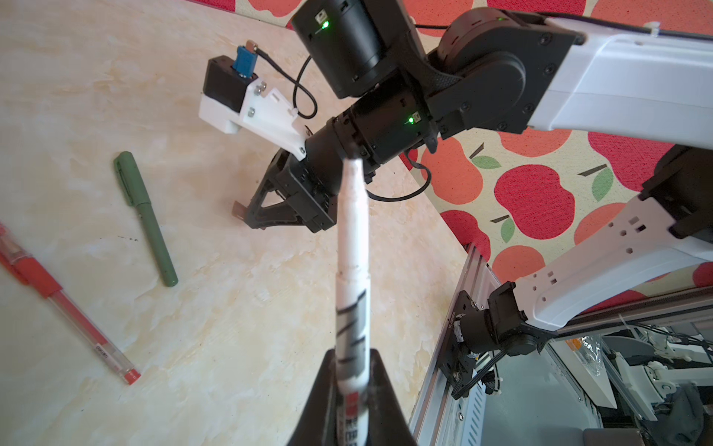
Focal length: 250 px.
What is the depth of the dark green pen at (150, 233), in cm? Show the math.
Real size ≈ 13.6 cm
Edges: (120, 153), (171, 286)
Size in the image = √((171 - 120)² + (286 - 153)²) = 142 px
Depth = focal length × real size / size in the image = 250 × 13.6 / 142 = 23.9 cm
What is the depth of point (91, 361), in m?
0.182
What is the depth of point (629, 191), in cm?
52.2
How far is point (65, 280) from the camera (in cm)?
19.3
